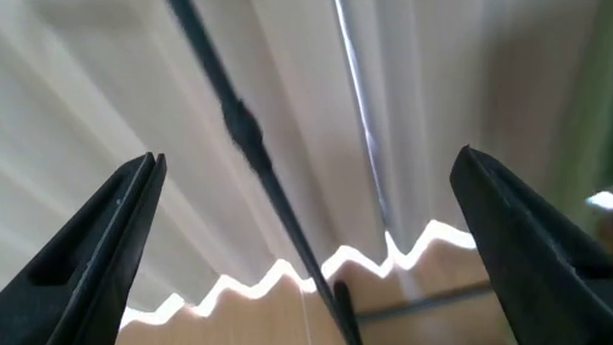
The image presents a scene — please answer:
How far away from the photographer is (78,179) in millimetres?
716

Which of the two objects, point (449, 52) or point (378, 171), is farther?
point (378, 171)

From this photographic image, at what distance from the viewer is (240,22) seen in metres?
0.564

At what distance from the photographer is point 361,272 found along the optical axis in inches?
45.21

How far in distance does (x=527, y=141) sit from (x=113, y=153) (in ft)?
2.662

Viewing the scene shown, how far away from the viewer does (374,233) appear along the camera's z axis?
3.396 feet

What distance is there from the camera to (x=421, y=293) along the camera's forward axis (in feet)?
3.499

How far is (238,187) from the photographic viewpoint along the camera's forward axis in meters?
0.824

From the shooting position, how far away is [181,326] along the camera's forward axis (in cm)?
117.3

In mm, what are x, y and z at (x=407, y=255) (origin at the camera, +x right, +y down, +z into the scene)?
(279, 233, 1130)

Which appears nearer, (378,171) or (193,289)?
(378,171)

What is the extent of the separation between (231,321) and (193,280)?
0.174 metres

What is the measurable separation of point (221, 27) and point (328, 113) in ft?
0.825

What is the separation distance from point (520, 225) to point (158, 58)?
0.555 metres

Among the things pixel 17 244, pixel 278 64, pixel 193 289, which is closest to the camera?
pixel 278 64

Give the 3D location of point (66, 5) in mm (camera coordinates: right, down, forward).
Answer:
(-303, -211, 477)

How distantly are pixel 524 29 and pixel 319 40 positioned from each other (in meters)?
0.328

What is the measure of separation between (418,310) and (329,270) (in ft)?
0.861

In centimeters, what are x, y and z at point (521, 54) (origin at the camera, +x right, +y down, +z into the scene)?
(35.3, -19.6, 68.2)

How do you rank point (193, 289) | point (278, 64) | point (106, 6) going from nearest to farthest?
1. point (106, 6)
2. point (278, 64)
3. point (193, 289)

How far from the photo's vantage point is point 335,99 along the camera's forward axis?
2.271ft

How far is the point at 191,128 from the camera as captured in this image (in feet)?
2.210

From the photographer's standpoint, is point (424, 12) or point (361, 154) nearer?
point (424, 12)
